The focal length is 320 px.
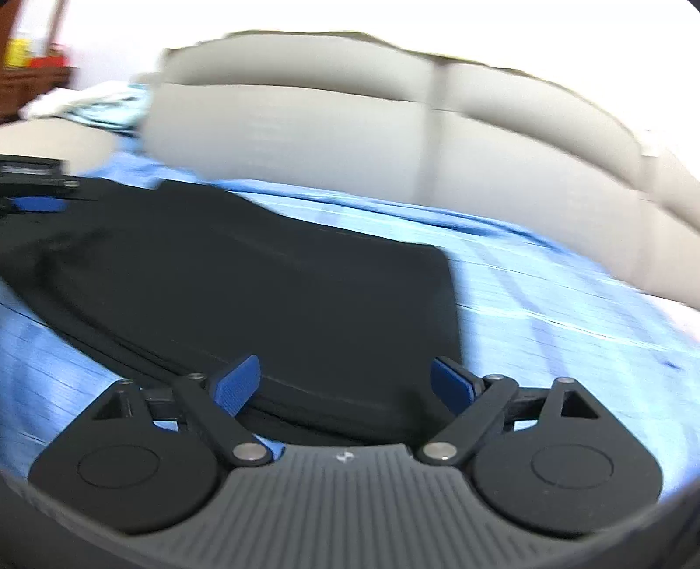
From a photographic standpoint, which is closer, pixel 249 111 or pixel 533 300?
pixel 533 300

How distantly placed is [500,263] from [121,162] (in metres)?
0.717

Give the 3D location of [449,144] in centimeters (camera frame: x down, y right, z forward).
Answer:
(-26.6, 20.6, 59.5)

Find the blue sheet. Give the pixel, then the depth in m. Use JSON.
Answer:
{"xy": [569, 314], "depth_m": 0.287}

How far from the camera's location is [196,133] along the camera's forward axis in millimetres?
587

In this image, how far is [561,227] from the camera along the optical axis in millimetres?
572

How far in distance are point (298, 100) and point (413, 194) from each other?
0.981 feet

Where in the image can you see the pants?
(263, 280)

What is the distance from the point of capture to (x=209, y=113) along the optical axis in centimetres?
58.3

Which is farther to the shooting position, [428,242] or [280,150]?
[280,150]

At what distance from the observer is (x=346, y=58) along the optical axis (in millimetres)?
572

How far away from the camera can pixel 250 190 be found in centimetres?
55.0

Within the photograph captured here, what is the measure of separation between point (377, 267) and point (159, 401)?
222 millimetres

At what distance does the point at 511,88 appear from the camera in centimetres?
56.0

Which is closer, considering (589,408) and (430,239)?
(589,408)

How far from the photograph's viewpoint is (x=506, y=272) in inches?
14.16

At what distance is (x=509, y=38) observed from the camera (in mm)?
564

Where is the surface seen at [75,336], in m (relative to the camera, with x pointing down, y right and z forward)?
(0.036, -0.164, 0.143)

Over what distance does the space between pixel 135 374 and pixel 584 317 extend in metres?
0.403
